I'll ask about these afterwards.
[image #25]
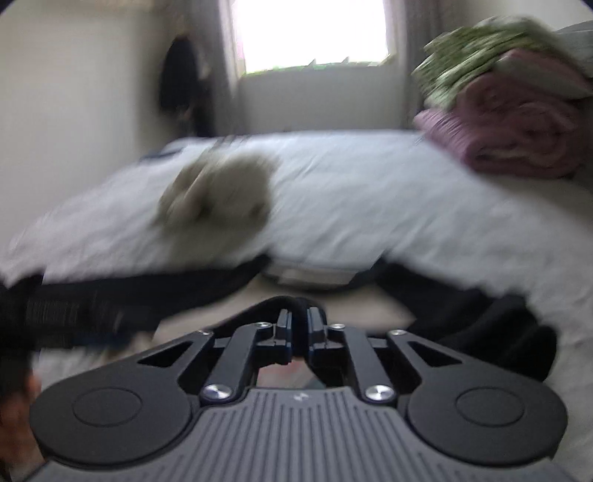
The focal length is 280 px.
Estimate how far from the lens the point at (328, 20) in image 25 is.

1.83 metres

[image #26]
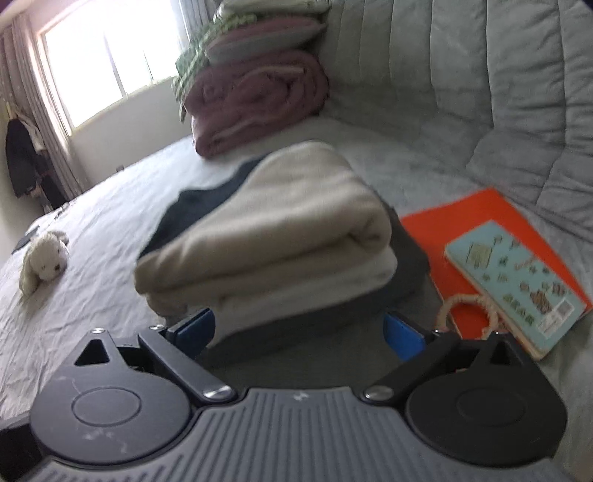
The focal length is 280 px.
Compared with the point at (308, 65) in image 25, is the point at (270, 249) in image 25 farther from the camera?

no

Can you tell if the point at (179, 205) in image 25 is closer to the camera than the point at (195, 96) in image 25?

yes

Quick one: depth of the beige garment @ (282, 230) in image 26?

0.17 metres

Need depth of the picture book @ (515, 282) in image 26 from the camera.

0.20 metres

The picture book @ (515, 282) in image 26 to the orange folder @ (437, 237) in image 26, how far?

0.11 metres

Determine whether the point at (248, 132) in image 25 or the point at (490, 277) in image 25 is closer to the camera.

the point at (490, 277) in image 25

